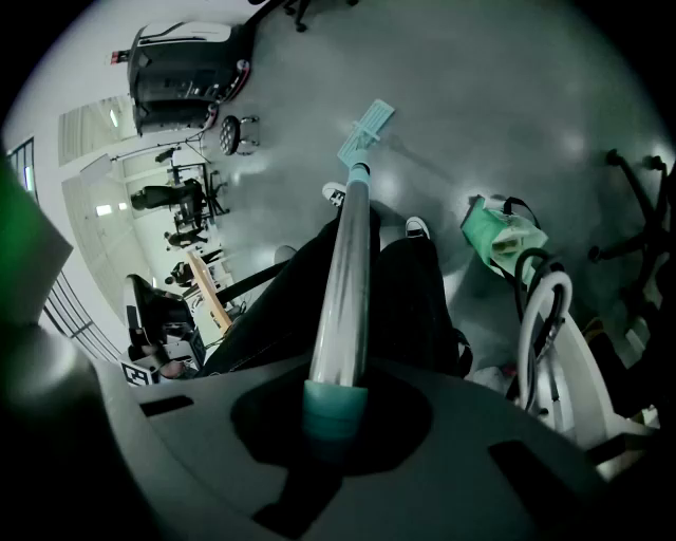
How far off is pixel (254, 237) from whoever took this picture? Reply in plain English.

From the viewpoint of this photo, pixel (254, 237) is 1.69m away.

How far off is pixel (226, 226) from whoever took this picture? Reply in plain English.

From the viewpoint of this photo, pixel (226, 226) is 2.16m away.

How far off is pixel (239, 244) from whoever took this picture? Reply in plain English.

From the viewpoint of this photo, pixel (239, 244) is 2.07m away.

